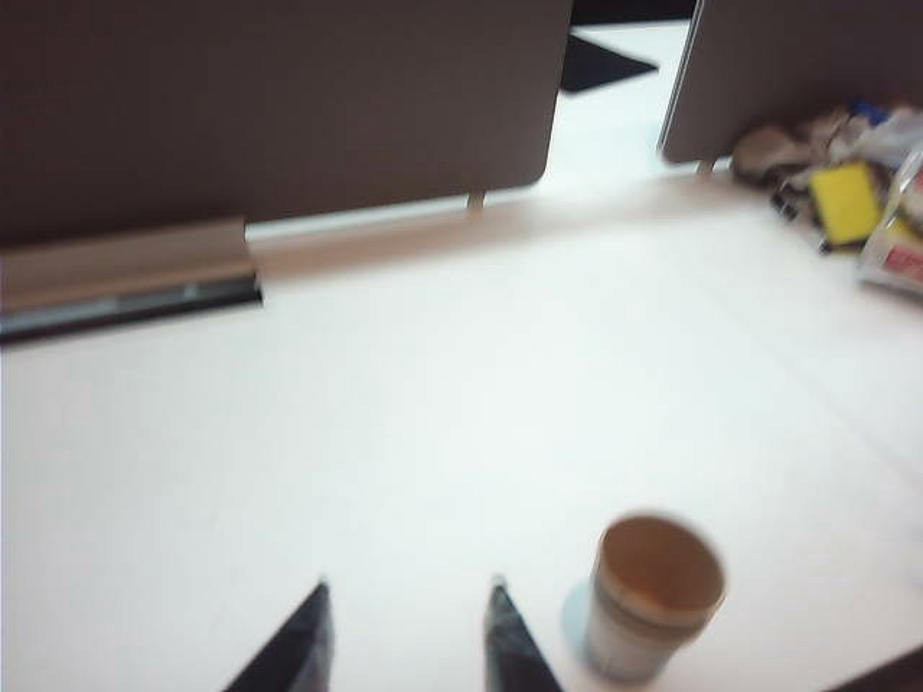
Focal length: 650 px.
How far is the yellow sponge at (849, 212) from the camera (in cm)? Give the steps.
Physical size ≈ 10.6 cm
Opposite edges: (836, 168), (858, 241)
Size in pixels = √((858 - 836)² + (241 - 168)²) = 76 px
Depth = focal length × physical size / size in pixels = 650 × 10.6 / 76 = 90.7 cm
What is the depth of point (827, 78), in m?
0.989
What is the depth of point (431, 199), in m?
0.899
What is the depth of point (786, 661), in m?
0.478
